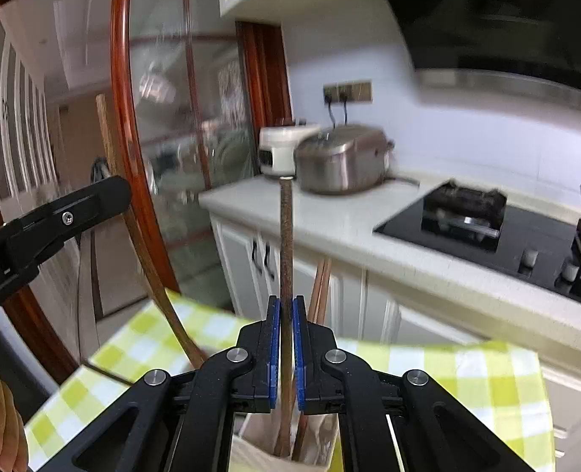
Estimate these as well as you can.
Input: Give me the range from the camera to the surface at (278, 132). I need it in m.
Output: 0.98 m
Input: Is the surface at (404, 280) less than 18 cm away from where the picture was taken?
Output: no
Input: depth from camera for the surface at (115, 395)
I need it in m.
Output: 0.30 m
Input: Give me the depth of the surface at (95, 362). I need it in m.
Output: 0.36 m
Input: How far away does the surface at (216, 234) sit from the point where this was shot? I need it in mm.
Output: 1088 mm
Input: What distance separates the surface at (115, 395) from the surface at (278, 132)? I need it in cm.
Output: 98 cm
